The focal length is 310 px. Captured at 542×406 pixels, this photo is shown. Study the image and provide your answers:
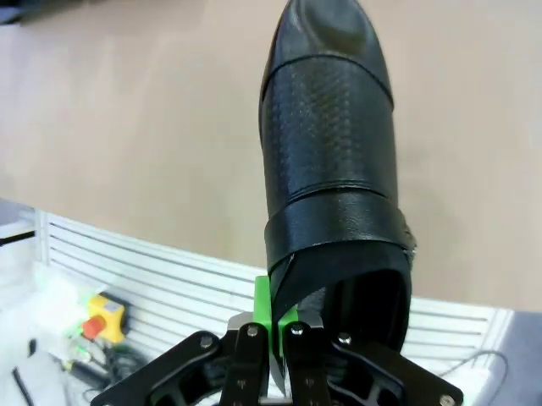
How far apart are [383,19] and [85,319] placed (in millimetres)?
768

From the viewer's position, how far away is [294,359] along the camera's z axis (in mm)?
92

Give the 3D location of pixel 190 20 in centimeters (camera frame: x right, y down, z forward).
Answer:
(-10.1, -23.7, 33.1)

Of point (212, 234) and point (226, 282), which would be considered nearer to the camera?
point (212, 234)

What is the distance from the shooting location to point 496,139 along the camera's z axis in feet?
0.93

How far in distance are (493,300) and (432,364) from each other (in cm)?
23.6

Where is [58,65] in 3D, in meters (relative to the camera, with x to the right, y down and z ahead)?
(-0.347, -0.232, 0.378)

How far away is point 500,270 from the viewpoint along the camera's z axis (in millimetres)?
303

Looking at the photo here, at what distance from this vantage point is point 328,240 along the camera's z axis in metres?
0.11

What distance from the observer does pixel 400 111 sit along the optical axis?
0.30 m

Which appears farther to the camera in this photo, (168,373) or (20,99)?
(20,99)

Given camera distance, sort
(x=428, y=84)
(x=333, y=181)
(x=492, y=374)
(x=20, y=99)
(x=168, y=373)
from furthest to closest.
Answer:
(x=492, y=374)
(x=20, y=99)
(x=428, y=84)
(x=333, y=181)
(x=168, y=373)

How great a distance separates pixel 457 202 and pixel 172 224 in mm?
343

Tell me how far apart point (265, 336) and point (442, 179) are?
28.9 centimetres

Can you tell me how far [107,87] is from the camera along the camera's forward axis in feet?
1.20

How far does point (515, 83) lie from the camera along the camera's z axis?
267mm

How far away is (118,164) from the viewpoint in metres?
0.38

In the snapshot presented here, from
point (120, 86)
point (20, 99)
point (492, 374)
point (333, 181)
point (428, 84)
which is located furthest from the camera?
point (492, 374)

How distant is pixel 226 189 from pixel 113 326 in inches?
15.80

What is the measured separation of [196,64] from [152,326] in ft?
1.64

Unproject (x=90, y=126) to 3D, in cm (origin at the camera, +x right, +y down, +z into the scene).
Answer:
(-25.9, -11.7, 37.9)

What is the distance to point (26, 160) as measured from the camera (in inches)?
16.35

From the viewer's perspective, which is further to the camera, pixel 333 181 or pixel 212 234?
pixel 212 234
